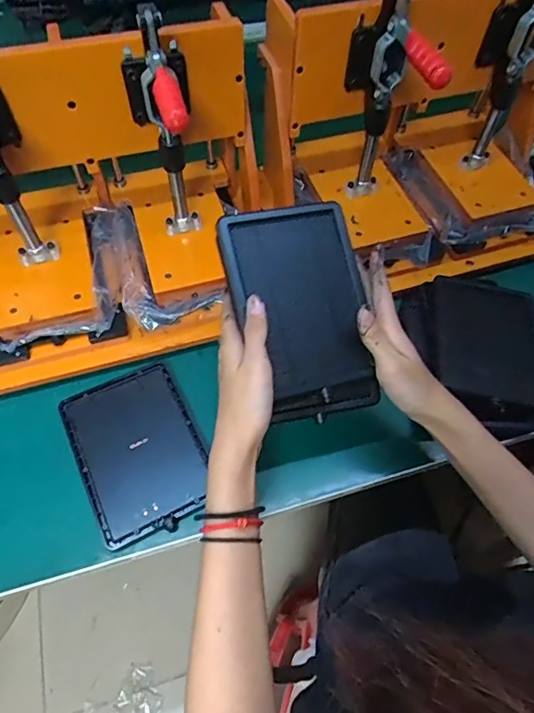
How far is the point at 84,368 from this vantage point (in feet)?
1.722

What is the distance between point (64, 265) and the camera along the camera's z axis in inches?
20.84

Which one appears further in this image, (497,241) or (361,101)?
(497,241)

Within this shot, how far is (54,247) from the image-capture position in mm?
532

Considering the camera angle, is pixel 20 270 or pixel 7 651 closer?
pixel 20 270

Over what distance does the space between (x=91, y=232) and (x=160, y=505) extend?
32.7cm

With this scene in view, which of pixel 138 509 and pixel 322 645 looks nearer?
pixel 138 509

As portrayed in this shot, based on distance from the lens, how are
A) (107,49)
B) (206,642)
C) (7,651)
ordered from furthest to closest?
1. (7,651)
2. (107,49)
3. (206,642)

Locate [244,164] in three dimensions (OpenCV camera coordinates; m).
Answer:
(-0.025, -0.221, 0.561)

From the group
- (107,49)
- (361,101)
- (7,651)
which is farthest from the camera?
(7,651)

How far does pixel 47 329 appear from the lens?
0.502m

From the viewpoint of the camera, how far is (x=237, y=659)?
0.314 metres

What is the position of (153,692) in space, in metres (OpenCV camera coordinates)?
(-0.233, 0.691, 1.001)

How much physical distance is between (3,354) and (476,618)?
57.9 cm

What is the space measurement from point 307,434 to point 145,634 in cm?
79.7

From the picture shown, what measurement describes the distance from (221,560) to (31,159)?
0.412m

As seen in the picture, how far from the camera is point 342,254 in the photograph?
16.98 inches

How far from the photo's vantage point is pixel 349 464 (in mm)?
492

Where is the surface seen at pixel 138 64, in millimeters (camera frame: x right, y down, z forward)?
(-111, -251, 418)

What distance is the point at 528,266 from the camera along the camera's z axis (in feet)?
1.947

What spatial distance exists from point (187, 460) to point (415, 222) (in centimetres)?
37.3

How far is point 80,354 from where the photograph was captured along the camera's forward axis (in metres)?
0.521

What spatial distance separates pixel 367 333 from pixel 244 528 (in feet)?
0.605
